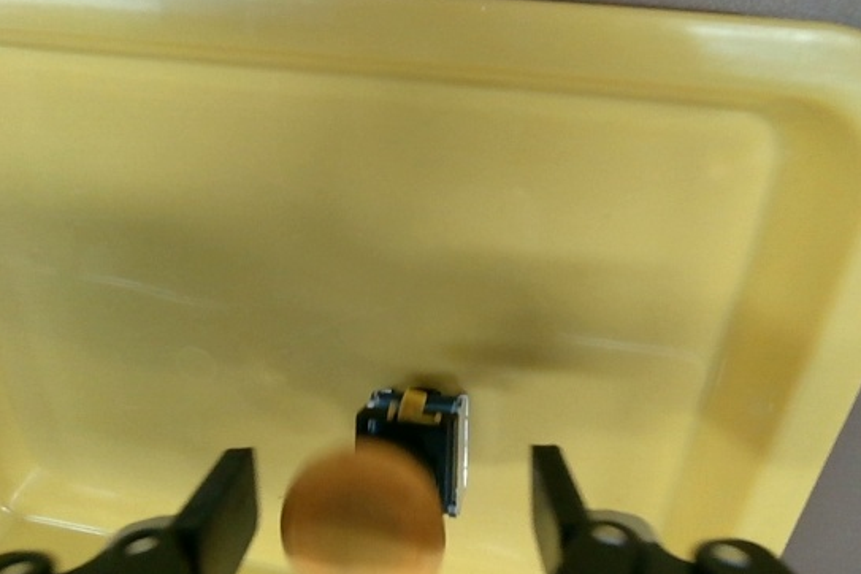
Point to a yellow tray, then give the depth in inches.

(811, 260), 5.8in

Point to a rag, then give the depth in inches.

not in frame

